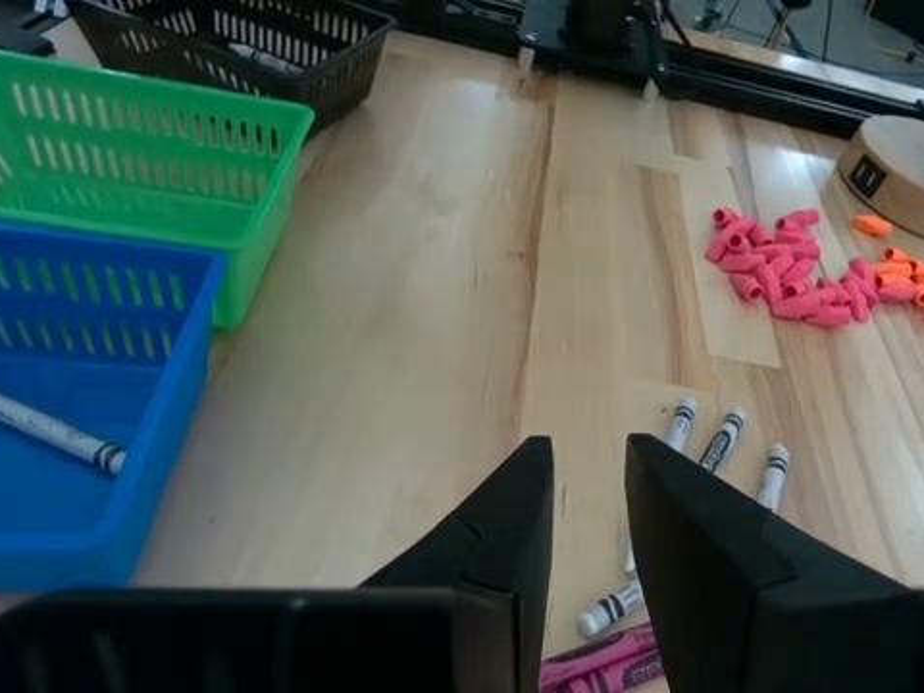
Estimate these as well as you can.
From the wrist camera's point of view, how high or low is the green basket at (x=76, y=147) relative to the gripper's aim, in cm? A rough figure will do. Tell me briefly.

Roughly 4 centimeters up.

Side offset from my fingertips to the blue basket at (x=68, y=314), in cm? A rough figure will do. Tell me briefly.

Looks like 18 centimeters to the left.

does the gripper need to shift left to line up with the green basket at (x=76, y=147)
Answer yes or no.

yes

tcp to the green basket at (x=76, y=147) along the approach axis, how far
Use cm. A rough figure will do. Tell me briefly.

Looks like 22 centimeters.

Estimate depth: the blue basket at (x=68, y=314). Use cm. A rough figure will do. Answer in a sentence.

That's 23 centimeters.

